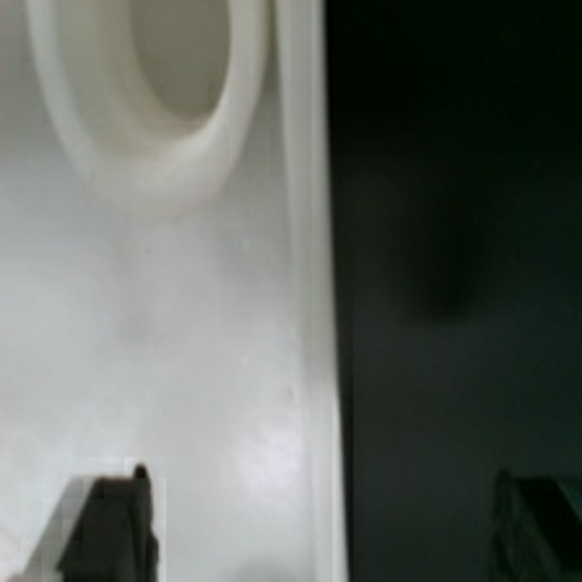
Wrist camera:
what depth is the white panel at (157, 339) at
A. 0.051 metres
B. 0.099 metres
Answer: B
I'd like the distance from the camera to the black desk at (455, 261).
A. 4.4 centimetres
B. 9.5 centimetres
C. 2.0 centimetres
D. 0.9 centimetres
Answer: B
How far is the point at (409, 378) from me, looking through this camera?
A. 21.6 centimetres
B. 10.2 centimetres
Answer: B
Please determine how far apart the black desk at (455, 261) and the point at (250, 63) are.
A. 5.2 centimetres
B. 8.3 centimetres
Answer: A
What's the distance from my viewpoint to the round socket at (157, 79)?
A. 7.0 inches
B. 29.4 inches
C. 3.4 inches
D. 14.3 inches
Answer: C
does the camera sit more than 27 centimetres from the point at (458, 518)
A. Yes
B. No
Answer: B
